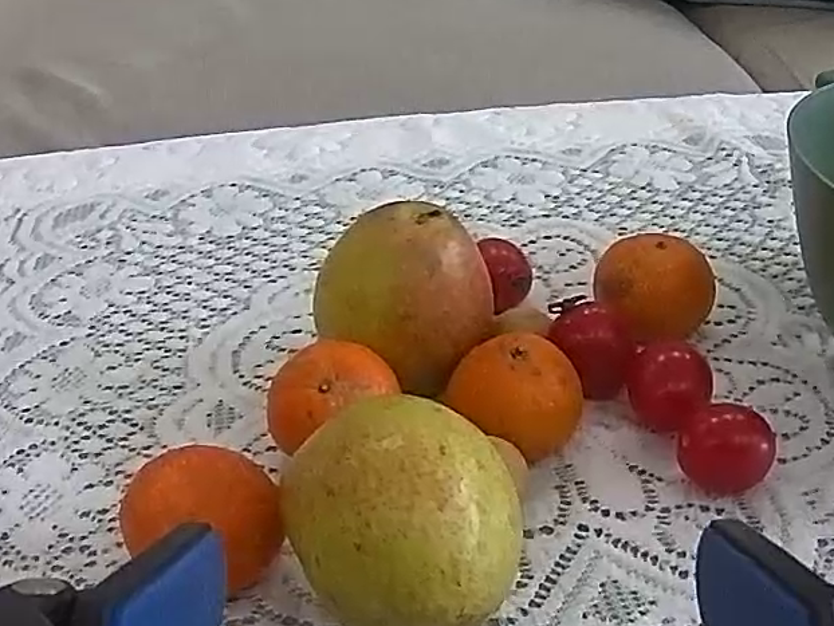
Question: How wide does the yellow-green fruit at (397, 503) measure (cm)?
Answer: Probably around 5.9 cm.

Question: How far off is the small red fruit at (590, 333) from the yellow-green fruit at (397, 503) (cm)?
Answer: About 13.3 cm.

Question: From the camera's point of view, which is nearer: the small red fruit at (590, 333) or the yellow-green fruit at (397, 503)?
Answer: The yellow-green fruit sits closer.

